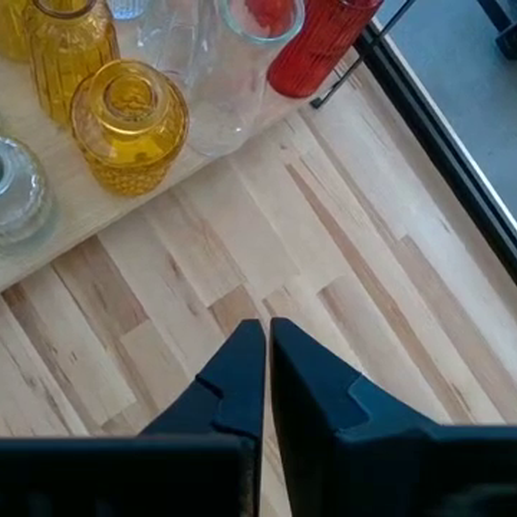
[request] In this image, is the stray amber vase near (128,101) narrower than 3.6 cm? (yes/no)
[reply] No
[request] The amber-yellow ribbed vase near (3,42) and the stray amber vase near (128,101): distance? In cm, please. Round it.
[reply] 13 cm
